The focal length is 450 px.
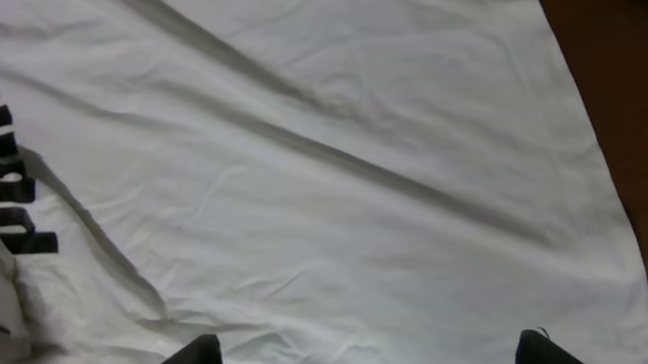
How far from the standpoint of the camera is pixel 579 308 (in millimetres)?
249

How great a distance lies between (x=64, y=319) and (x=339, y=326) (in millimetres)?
304

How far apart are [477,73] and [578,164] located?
0.080 metres

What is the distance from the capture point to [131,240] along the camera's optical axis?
40.8cm

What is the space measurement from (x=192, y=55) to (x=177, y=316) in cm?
21.7

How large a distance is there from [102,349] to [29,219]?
0.489 ft

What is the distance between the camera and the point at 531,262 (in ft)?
0.852

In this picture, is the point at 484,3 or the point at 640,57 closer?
the point at 640,57

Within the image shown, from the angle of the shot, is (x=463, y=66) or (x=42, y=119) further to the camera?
(x=42, y=119)

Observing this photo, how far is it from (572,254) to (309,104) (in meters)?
0.196

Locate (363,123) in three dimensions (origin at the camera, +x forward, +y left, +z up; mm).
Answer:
(302, -27, 39)

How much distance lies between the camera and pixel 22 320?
0.494 meters

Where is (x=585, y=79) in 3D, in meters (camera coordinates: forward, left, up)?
(0.240, -0.147, 0.058)

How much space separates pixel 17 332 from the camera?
49.5cm

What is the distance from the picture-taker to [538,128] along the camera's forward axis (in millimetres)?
253

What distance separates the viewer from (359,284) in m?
0.312

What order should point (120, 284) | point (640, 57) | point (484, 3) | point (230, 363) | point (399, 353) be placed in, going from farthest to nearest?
point (120, 284) > point (230, 363) > point (399, 353) > point (484, 3) > point (640, 57)

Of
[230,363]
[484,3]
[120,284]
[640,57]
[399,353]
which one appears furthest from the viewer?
[120,284]

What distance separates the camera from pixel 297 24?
318 mm

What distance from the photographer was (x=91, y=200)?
1.398 feet

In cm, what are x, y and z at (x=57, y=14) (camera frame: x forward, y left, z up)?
(42.3, 23.4, 14.7)

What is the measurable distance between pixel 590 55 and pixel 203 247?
0.306 metres

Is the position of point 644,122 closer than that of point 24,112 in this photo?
Yes
